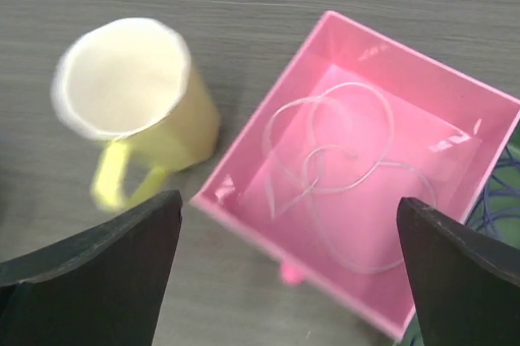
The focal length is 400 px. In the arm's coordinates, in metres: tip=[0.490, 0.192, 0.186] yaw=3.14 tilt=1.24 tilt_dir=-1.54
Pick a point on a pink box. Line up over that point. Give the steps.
Pink box: at (309, 184)
Where the gripper would land: (313, 257)
Offset right in the picture: about -0.002 m
Offset up in the picture: about 0.056 m
Picture right, in the arm's axes = (cos(yaw), sin(yaw)) = (cos(3.14), sin(3.14)) = (-1.000, 0.002)
Picture up, in the arm's axes = (-sin(yaw), cos(yaw)) = (-0.002, -1.000)
Move = offset right * picture right + offset up * picture up = -0.002 * (-1.000, 0.002) + 0.056 * (-0.002, -1.000) = (0.002, -0.056) m
Goal = tip + move = (0.490, 0.192) + (0.002, -0.056) = (0.492, 0.136) m
Distance to move = sqrt(0.002^2 + (-0.056)^2) = 0.056 m
Lined up to begin with (within 0.02 m)? 0.056 >= 0.02, so no
